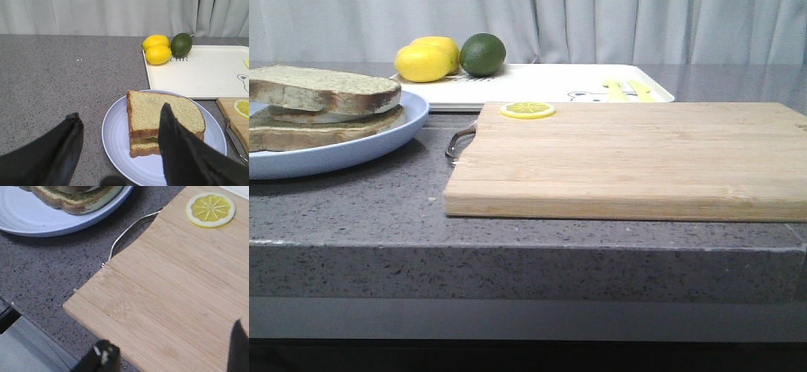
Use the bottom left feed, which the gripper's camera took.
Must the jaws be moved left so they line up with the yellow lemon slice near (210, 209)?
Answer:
no
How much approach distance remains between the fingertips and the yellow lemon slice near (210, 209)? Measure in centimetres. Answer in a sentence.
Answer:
The gripper's remaining advance to be level with the yellow lemon slice near (210, 209) is 31.3 centimetres.
